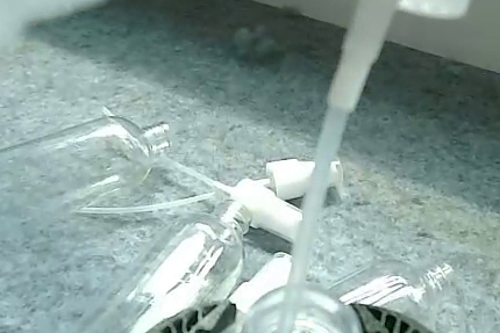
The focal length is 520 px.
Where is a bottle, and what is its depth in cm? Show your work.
Location: (88, 168)
Endpoints: (49, 134), (77, 207)
Size in the image = √((77 - 49)² + (207 - 134)²) = 78 px
Actual size ≈ 4.3 cm
Distance = focal length · actual size / size in the image = 520 · 4.3 / 78 = 28.7 cm
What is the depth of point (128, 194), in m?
0.296
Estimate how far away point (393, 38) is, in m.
0.459
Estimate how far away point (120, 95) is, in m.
0.367
